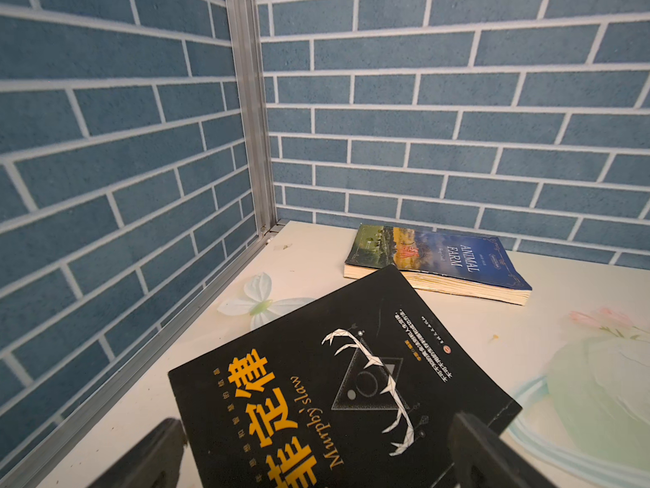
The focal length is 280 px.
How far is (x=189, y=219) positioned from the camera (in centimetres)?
39.2

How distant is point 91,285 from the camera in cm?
27.6

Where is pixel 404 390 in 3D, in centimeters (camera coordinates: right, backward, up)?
(5.8, -20.1, -10.0)

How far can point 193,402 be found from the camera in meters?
0.17

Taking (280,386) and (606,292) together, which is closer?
(280,386)

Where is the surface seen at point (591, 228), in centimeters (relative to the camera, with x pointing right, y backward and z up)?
(38.1, -41.6, 1.9)

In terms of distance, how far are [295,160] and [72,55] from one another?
0.32 metres

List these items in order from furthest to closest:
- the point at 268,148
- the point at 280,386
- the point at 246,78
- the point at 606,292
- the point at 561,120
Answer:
1. the point at 268,148
2. the point at 246,78
3. the point at 561,120
4. the point at 606,292
5. the point at 280,386

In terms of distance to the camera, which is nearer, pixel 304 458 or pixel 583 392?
pixel 304 458

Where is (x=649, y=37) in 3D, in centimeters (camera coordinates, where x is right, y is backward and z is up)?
(34.8, -32.8, 20.7)

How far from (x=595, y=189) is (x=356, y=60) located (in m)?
0.37

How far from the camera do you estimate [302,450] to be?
16.3cm

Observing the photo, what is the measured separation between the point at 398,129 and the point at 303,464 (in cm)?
42.0

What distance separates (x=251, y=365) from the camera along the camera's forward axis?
190 millimetres

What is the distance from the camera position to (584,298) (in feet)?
1.11

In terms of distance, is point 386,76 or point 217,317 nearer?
point 217,317

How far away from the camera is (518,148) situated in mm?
404

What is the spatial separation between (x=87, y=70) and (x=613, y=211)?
2.084 ft

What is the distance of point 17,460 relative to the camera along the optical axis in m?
0.23

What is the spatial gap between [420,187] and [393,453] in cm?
37.9

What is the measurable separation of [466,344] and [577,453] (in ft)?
0.33

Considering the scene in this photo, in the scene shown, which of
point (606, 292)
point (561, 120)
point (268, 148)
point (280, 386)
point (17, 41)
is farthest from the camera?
point (268, 148)

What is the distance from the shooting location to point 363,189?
0.50 m
